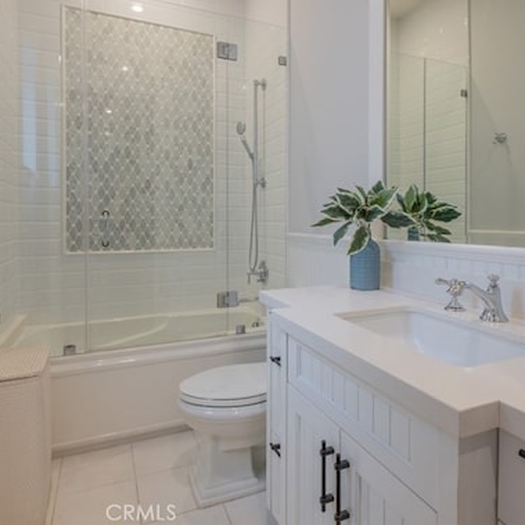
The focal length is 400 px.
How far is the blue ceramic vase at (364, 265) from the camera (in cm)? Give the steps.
Endpoints: (369, 239), (369, 291)
True span ≈ 19.9 cm
Span in the image = 291 − 239 = 52 px
Distance from the camera = focal length × true span ÷ span in the image = 400 × 19.9 ÷ 52 = 153.1 cm
